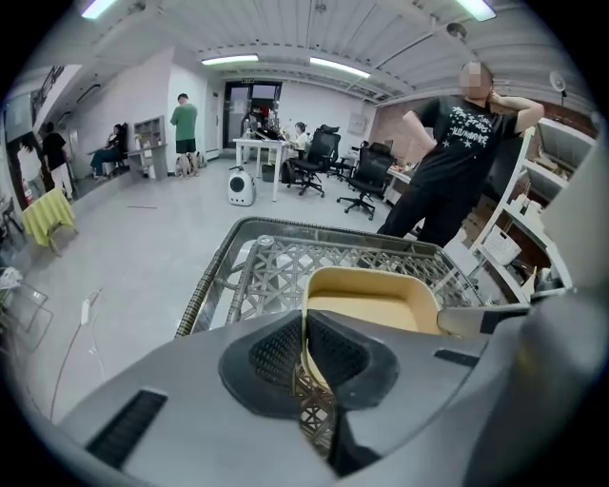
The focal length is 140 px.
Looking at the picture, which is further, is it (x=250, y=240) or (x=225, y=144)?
(x=225, y=144)

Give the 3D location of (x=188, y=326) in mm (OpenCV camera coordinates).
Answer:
(-138, 103, 131)

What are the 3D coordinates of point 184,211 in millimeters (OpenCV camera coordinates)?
(-1457, -367, 1441)

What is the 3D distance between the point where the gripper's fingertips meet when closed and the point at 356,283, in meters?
0.064

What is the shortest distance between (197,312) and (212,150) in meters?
5.322

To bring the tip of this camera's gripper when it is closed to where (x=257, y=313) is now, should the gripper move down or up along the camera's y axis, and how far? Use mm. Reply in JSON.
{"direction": "down", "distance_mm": 43}

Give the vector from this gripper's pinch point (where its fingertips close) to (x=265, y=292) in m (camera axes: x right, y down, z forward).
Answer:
(-0.063, 0.022, 0.090)

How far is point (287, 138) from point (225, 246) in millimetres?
2972

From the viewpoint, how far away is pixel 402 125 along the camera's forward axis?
234.5 cm

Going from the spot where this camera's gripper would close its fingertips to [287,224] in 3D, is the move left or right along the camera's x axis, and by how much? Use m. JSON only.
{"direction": "left", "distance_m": 0.042}

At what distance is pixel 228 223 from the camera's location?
1.410 m

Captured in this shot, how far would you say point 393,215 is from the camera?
757 mm

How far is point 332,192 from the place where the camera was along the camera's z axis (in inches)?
105.10

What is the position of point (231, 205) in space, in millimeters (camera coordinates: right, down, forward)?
(-911, -455, 1689)

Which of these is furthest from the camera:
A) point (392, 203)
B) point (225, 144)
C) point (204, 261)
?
point (225, 144)

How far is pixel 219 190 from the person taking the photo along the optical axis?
2.000 meters

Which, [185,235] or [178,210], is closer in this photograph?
[185,235]

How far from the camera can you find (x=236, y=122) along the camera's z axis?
3632 millimetres

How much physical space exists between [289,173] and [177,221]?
2.018m

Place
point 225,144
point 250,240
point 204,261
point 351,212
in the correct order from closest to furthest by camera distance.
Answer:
point 250,240, point 204,261, point 351,212, point 225,144

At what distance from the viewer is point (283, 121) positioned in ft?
11.826

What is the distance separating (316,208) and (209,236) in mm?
1373

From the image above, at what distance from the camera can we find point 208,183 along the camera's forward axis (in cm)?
220.4

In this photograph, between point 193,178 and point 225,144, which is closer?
point 193,178

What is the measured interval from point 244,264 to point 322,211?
181.6 cm

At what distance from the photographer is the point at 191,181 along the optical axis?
7.252ft

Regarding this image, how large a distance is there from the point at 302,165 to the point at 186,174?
2.518 m
